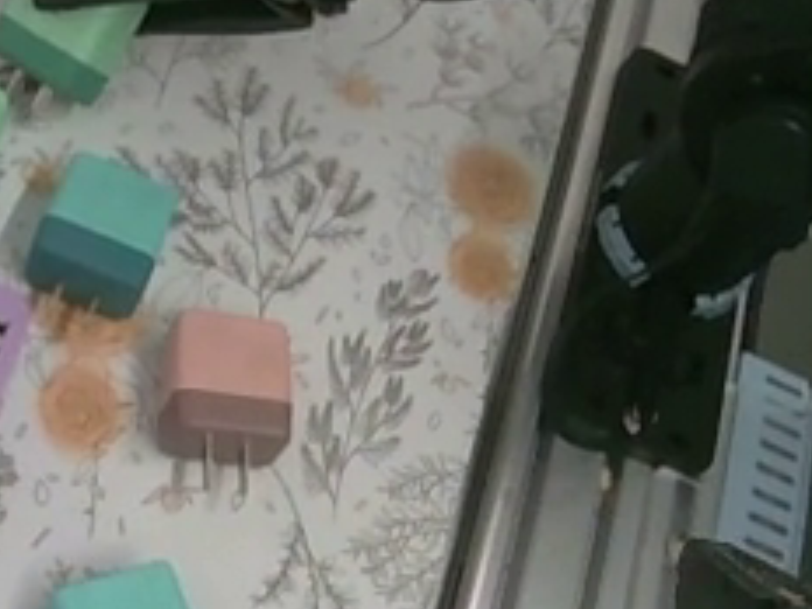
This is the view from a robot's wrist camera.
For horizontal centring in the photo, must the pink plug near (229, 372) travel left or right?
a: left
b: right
b: right
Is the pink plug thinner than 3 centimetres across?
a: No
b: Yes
a: No
